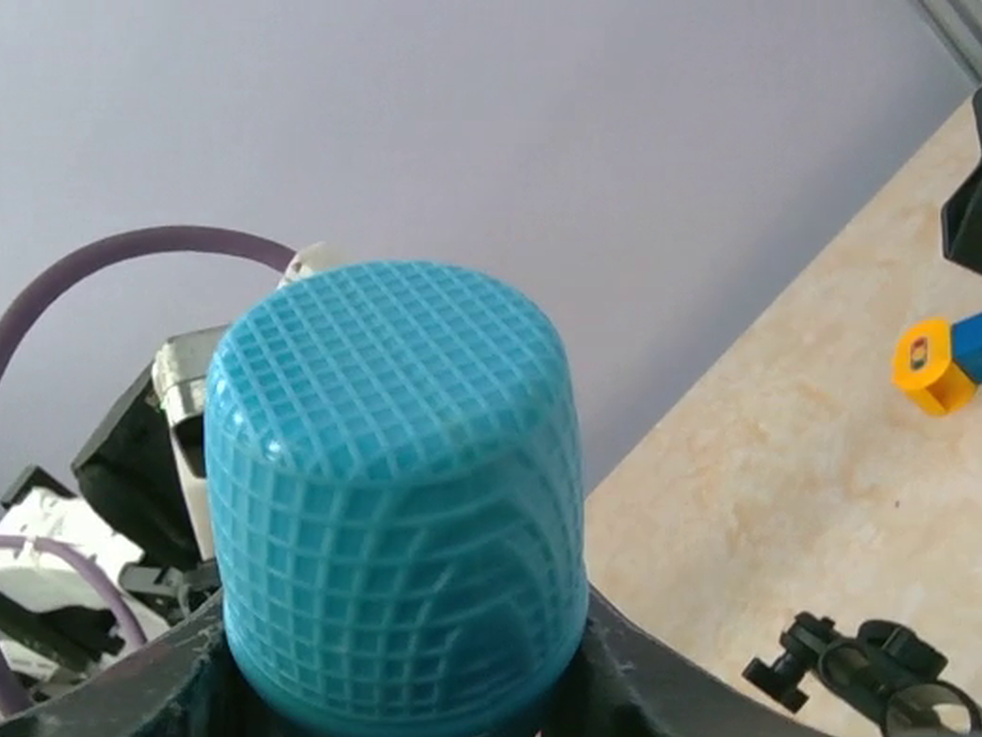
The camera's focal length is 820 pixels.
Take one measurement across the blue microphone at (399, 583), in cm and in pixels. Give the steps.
Physical size ≈ 4.0 cm
Edges: (225, 593), (584, 574)
Apparent size = √((584 − 225)² + (593 − 574)²) = 360 px
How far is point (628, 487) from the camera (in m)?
0.802
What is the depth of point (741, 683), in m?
0.553
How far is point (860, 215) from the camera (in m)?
0.753
